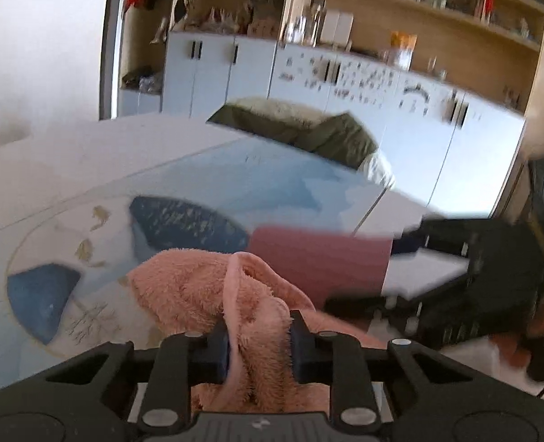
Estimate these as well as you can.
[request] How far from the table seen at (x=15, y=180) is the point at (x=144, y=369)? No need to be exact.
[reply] about 44 cm
